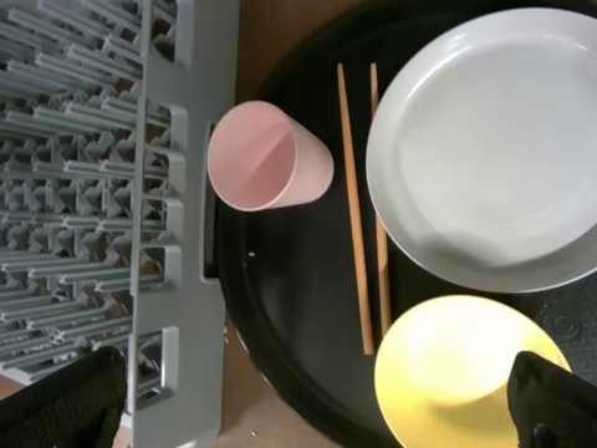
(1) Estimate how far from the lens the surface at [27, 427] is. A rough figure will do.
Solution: Roughly 66 millimetres from the viewpoint.
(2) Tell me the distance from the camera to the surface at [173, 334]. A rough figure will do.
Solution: It's roughly 358 millimetres from the lens.
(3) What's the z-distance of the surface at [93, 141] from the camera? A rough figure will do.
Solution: Maybe 482 millimetres.
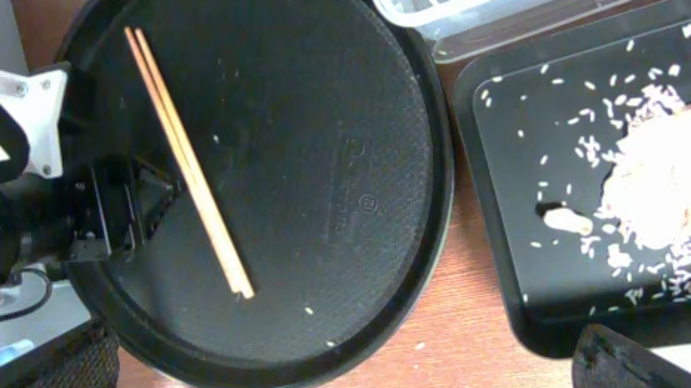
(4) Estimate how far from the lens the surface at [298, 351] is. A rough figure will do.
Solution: Roughly 384 millimetres from the viewpoint.
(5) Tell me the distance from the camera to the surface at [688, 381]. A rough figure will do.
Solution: It's roughly 70 millimetres from the lens.
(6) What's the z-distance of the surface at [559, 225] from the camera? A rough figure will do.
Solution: Maybe 316 millimetres.
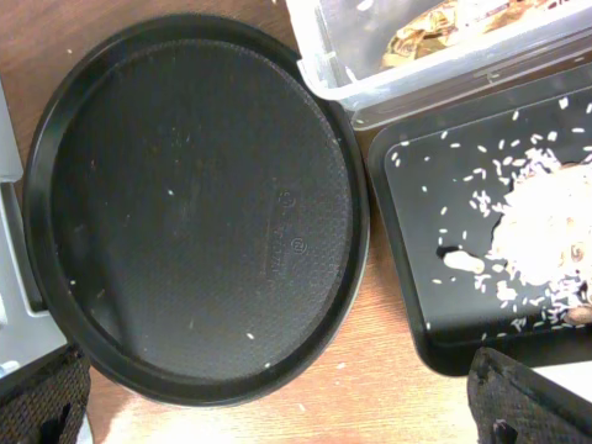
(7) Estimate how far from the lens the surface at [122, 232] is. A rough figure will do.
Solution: Roughly 402 millimetres from the viewpoint.
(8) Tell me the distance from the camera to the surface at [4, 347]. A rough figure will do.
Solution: It's roughly 369 millimetres from the lens.
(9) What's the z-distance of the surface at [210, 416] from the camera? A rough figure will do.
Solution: Maybe 392 millimetres.
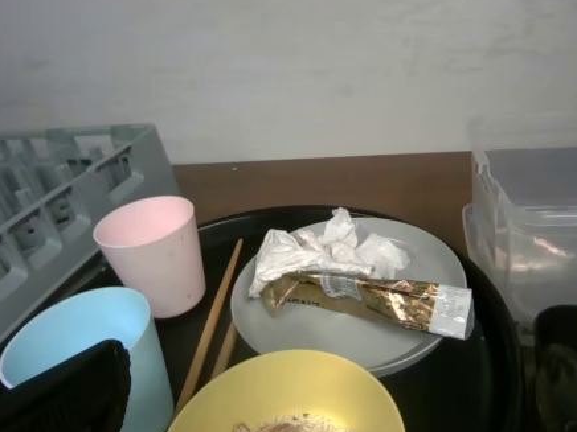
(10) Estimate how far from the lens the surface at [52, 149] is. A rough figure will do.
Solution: Roughly 606 millimetres from the viewpoint.
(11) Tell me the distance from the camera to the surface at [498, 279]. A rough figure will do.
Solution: It's roughly 307 millimetres from the lens.
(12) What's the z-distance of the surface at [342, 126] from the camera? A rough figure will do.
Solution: Maybe 597 millimetres.
